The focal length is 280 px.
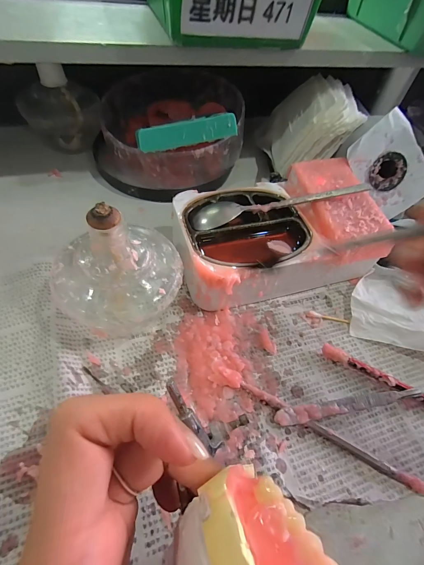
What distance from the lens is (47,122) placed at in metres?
0.336

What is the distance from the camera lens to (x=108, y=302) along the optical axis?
0.187 metres

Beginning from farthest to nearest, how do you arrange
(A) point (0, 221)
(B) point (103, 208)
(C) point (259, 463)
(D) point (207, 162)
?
(D) point (207, 162)
(A) point (0, 221)
(C) point (259, 463)
(B) point (103, 208)

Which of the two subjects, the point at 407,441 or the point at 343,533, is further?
the point at 407,441

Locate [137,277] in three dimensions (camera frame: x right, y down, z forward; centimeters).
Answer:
(-5.1, -0.3, 19.4)

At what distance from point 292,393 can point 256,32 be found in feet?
1.064

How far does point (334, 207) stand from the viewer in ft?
0.860

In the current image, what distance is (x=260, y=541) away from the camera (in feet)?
0.272

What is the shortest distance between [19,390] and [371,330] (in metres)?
0.293

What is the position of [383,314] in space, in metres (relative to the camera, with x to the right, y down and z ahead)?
(0.161, 0.030, 0.266)

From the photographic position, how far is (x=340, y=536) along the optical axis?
176 mm

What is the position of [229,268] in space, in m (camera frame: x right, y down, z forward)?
(0.014, -0.011, 0.222)

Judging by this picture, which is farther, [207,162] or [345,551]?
[207,162]

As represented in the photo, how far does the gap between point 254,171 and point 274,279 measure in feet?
0.732

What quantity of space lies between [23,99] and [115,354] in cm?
33.2

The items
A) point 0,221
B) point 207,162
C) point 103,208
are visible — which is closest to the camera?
point 103,208

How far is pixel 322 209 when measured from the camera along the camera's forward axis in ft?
0.858

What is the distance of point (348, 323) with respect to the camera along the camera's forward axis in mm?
267

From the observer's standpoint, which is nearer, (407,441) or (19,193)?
(407,441)

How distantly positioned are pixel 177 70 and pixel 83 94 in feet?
0.442

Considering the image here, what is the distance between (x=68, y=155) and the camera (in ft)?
1.229

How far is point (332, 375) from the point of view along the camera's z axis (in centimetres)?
23.7

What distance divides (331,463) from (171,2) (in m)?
0.380
